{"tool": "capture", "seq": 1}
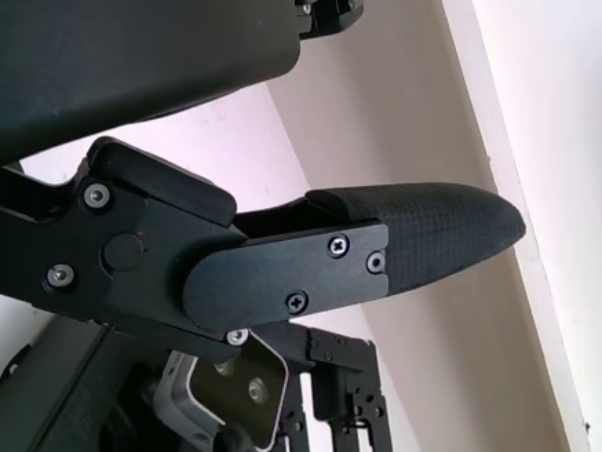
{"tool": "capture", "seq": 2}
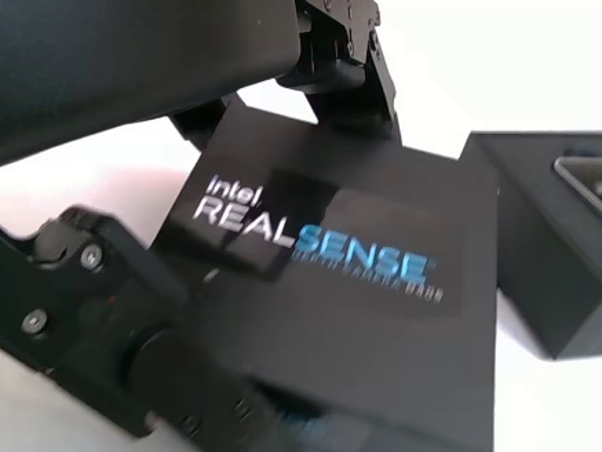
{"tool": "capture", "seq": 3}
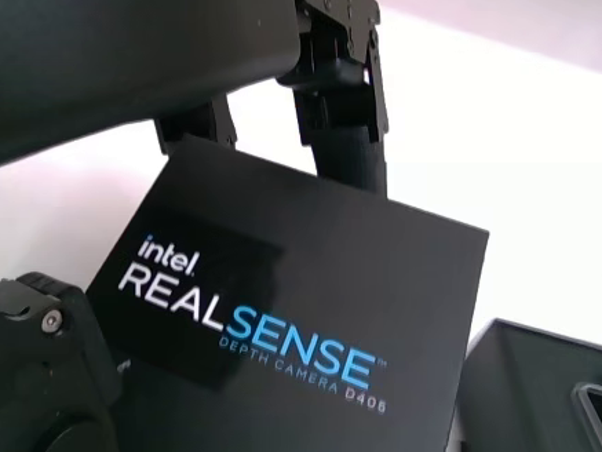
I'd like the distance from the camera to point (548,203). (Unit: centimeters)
Approx. 38 cm.
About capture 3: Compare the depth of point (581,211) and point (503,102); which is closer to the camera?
Point (581,211).
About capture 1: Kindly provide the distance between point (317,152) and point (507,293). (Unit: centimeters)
Approx. 26 cm.
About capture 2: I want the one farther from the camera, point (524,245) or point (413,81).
Point (413,81).
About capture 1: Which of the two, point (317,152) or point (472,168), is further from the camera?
Point (317,152).
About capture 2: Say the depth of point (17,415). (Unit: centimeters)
Approx. 15 cm.
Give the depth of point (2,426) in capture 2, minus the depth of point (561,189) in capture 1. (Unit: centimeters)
-41 cm.
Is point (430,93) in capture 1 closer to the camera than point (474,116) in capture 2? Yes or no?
No.
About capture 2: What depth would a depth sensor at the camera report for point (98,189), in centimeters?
Approx. 23 cm.
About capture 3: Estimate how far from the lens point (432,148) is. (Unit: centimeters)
Approx. 39 cm.
